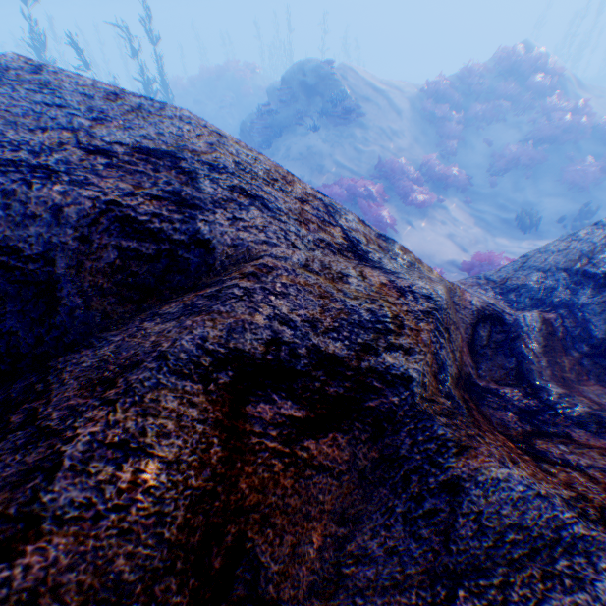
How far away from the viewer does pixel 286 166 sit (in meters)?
13.2

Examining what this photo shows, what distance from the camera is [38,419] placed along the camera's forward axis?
1.01m

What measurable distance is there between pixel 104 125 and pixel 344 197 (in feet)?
34.0

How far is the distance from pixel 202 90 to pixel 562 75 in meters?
23.6

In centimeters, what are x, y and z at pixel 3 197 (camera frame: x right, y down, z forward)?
(-125, -44, 132)

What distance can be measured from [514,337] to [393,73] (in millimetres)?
71508

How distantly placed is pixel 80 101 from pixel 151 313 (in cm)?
137

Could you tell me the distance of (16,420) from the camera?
3.44 ft

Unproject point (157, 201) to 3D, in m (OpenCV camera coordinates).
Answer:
(-0.69, -0.48, 1.50)

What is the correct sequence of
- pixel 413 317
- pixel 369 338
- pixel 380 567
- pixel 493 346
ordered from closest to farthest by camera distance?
pixel 380 567 < pixel 369 338 < pixel 413 317 < pixel 493 346

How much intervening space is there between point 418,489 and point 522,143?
57.5 feet

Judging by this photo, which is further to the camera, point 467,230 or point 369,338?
point 467,230

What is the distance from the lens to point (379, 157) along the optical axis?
1308 centimetres

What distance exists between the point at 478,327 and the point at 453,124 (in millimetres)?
15797

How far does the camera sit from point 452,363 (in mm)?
1923

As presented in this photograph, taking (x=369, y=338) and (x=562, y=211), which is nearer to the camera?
(x=369, y=338)

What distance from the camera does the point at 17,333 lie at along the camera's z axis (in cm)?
130

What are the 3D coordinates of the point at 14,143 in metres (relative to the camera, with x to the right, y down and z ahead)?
(-1.34, -0.74, 1.46)

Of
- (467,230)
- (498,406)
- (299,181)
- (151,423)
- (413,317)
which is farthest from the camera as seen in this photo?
(467,230)

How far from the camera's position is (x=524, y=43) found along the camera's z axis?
1544 centimetres

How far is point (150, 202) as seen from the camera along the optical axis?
58.3 inches

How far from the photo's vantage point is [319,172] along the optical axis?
12971 millimetres

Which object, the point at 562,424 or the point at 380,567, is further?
the point at 562,424
